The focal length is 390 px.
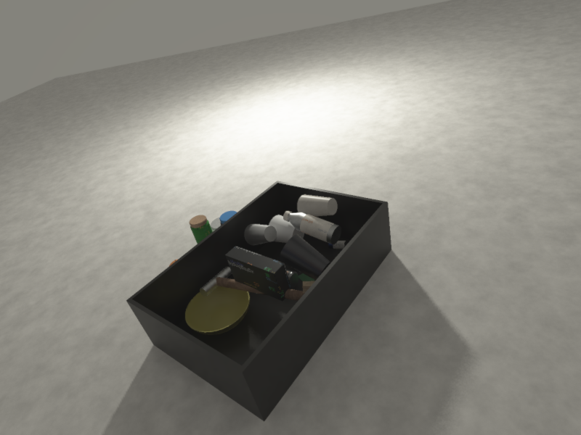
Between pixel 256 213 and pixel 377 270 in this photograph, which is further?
pixel 256 213

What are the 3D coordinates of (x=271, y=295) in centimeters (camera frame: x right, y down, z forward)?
(-4.8, 19.5, 96.8)

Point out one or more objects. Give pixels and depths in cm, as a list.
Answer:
- cup [317, 205]: 110.5 cm
- bowl [217, 310]: 108.5 cm

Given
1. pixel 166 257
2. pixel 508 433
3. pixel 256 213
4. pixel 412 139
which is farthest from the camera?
pixel 412 139

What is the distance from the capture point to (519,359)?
31.46 inches

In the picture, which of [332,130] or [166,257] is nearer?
[166,257]

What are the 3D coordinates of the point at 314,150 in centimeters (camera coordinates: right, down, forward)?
(11.3, -32.0, 185.2)

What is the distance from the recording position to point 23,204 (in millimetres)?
2040

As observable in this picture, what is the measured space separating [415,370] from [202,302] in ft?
1.92

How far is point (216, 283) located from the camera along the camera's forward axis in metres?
1.08

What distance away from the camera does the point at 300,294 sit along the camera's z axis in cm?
92.7

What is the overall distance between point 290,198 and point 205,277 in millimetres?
383

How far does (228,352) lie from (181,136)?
5.807ft

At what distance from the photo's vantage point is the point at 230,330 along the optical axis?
3.349 ft

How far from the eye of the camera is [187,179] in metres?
1.87

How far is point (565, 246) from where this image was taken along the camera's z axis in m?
1.03

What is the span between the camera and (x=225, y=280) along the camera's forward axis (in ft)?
3.50

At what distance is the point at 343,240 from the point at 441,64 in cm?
190.7
